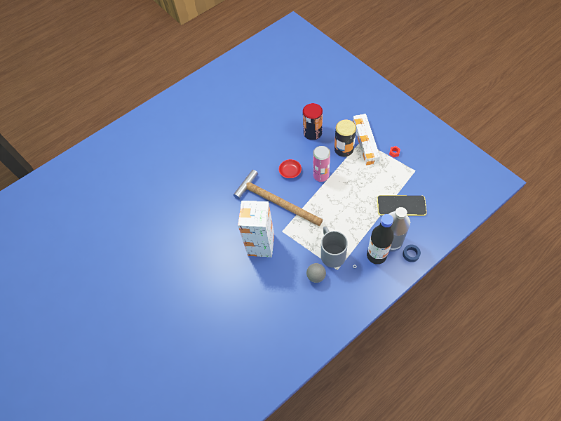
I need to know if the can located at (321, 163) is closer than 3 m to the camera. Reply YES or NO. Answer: YES.
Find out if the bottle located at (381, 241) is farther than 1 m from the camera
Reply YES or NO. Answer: YES.
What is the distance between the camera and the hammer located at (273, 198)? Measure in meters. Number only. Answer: 1.47
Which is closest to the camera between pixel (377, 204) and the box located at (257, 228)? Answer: box located at (257, 228)
